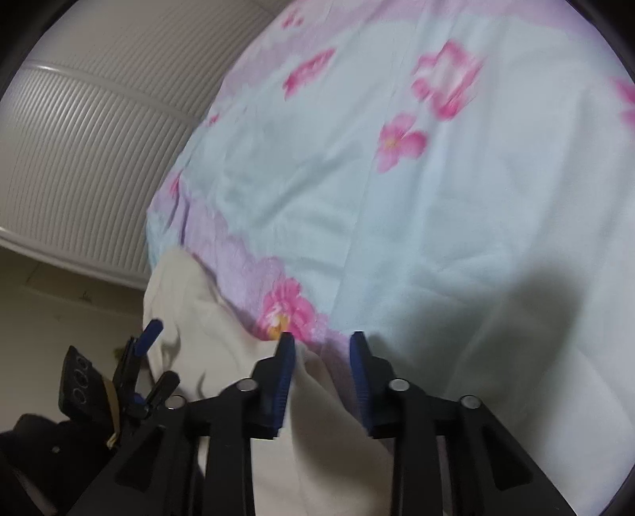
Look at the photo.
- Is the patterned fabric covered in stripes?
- No, it has a flower pattern rather than stripes.
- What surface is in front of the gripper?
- A fabric-covered surface, possibly a bed
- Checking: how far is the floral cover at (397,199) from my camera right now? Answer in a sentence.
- It's roughly 0.131m from the lens.
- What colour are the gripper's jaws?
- The gripper's jaws are black with dark blue tips.
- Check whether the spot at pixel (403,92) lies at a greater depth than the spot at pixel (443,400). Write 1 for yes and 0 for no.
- 1
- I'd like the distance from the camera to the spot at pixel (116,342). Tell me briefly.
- Estimated at 1.650m.
